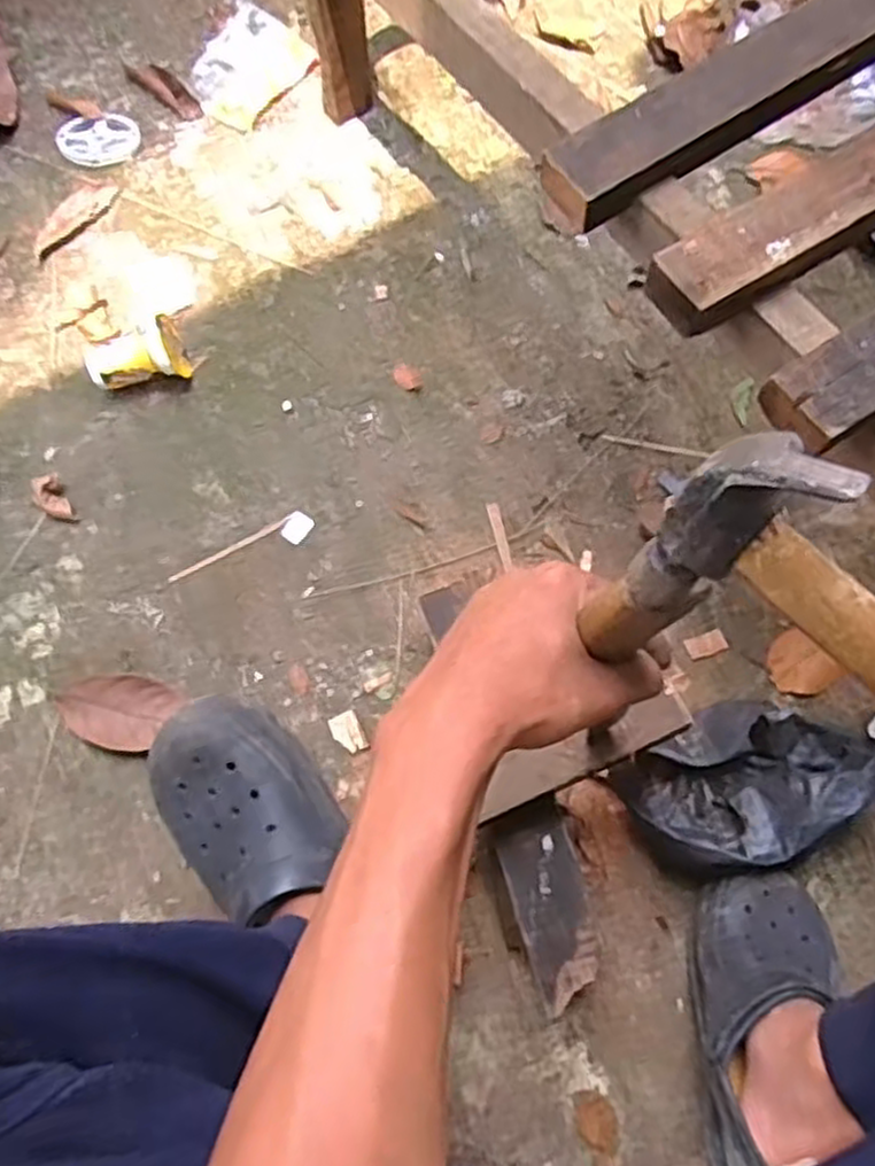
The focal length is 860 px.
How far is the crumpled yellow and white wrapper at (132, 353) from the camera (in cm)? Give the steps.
Edge pixels: (91, 381), (182, 343)
Actual size ~ 10.7 cm
Apparent size = sqrt((182 - 91)**2 + (381 - 343)**2) = 99 px
Distance = focal length * actual size / apparent size = 860 * 10.7 / 99 = 92.9 cm
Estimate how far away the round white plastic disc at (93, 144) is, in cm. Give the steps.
Edge pixels: (56, 147), (141, 136)
Actual size ~ 10.6 cm
Apparent size = sqrt((141 - 56)**2 + (147 - 136)**2) = 86 px
Distance = focal length * actual size / apparent size = 860 * 10.6 / 86 = 106.0 cm
